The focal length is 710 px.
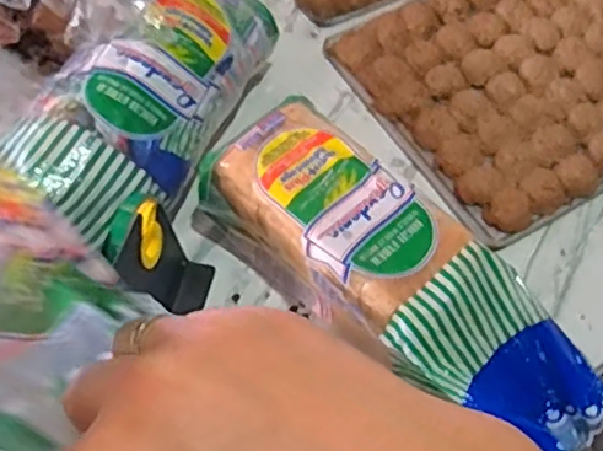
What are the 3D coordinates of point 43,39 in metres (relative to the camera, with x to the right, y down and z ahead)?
(-0.268, -0.192, 0.807)

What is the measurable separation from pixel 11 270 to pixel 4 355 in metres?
0.029

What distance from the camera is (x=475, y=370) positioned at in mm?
548

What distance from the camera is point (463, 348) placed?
1.808ft

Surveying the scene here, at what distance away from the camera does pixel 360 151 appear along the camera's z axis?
25.32 inches

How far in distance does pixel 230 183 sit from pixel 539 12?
0.448m

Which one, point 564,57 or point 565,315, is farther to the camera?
point 564,57

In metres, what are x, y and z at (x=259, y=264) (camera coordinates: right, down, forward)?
(-0.039, 0.039, 0.683)

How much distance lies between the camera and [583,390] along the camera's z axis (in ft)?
1.829

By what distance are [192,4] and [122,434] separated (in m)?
0.626

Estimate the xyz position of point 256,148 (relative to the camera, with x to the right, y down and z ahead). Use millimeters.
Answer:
(-38, -67, 644)

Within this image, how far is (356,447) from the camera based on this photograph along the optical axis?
159mm

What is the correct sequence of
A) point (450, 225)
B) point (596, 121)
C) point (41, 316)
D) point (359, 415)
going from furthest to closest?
point (596, 121)
point (450, 225)
point (41, 316)
point (359, 415)

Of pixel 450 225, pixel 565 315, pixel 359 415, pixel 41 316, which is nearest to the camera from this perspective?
pixel 359 415

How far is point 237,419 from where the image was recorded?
0.526 feet

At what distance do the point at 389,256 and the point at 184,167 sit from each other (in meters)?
0.231

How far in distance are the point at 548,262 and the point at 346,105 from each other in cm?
28.4

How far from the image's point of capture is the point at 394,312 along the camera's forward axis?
21.50 inches

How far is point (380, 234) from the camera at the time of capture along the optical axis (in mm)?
587

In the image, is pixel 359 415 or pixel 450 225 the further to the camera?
pixel 450 225

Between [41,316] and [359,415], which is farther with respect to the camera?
[41,316]

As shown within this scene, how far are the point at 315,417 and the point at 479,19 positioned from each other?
0.753 m

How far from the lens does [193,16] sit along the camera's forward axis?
71.8cm
